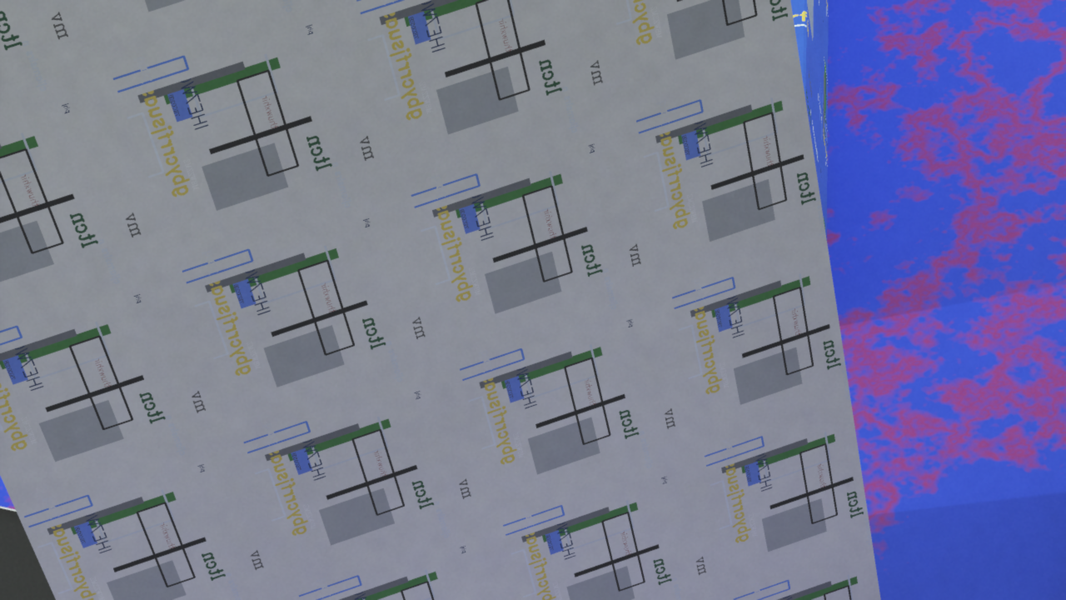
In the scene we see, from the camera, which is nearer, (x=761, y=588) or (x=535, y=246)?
(x=535, y=246)

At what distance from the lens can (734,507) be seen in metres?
0.681

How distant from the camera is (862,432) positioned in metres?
0.794

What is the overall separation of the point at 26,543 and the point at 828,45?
1.091 ft

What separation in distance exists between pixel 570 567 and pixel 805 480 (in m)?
0.064

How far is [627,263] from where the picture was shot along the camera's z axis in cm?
62.3

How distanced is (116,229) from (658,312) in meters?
0.134

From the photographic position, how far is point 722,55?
595 millimetres

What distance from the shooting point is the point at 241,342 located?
605 millimetres

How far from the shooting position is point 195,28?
55.3cm

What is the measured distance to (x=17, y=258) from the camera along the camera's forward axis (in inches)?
22.62

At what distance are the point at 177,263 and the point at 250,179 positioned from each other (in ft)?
0.085

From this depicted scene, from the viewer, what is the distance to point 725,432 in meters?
0.665

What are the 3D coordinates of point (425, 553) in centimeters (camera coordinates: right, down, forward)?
(-2.7, 6.3, 66.1)

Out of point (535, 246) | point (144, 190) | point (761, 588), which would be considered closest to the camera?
point (144, 190)

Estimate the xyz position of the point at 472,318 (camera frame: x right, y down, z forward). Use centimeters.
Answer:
(-1.4, 0.4, 62.0)

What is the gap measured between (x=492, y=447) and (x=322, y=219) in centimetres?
8.5

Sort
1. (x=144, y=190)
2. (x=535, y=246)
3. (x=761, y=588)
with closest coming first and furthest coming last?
(x=144, y=190) → (x=535, y=246) → (x=761, y=588)

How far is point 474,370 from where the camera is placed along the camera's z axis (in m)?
0.629

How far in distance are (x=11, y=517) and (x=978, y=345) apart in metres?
0.302

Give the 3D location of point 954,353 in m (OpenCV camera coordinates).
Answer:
(0.129, 0.016, 0.812)

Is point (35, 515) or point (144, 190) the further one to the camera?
point (35, 515)
